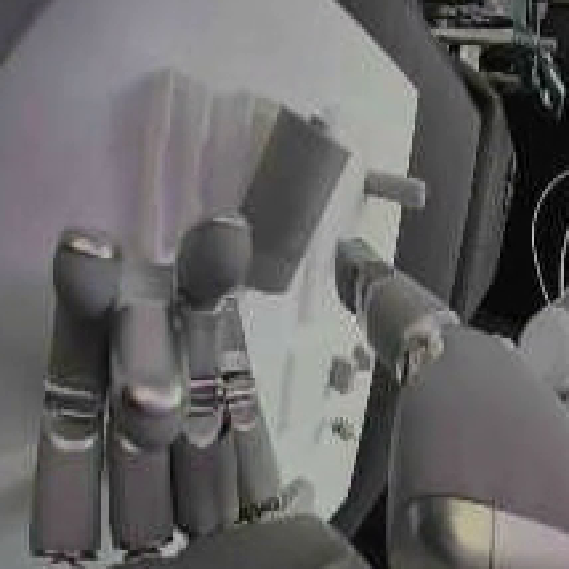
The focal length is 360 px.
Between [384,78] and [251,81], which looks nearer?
[251,81]

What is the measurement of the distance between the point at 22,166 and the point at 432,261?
0.494m

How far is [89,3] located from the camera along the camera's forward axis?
9.0cm

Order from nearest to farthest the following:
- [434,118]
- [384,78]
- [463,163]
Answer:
1. [384,78]
2. [434,118]
3. [463,163]

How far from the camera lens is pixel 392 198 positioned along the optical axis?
0.762 ft

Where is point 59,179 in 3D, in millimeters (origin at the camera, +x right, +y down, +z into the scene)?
(-70, -27, 97)

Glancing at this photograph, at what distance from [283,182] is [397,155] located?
0.196 meters

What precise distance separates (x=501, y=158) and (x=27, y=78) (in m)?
1.354

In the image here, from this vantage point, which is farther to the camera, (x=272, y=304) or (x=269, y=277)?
(x=272, y=304)

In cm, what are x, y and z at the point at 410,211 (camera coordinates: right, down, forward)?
(13.4, -6.3, 36.4)

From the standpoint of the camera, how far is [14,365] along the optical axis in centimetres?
9.4

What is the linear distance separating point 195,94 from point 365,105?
0.473ft

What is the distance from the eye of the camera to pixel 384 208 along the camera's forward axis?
0.972 ft

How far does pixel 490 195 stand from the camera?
102.4 cm

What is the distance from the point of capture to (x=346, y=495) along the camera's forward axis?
0.404m

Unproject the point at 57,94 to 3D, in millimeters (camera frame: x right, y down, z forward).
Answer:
(-68, -47, 90)

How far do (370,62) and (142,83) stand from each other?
175 millimetres

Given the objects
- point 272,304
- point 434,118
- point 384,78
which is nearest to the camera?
point 272,304

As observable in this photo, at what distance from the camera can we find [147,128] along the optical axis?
0.117 metres

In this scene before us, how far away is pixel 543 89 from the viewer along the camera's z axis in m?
1.034

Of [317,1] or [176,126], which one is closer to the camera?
[176,126]

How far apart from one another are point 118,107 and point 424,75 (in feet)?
1.036

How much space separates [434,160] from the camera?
40.4cm
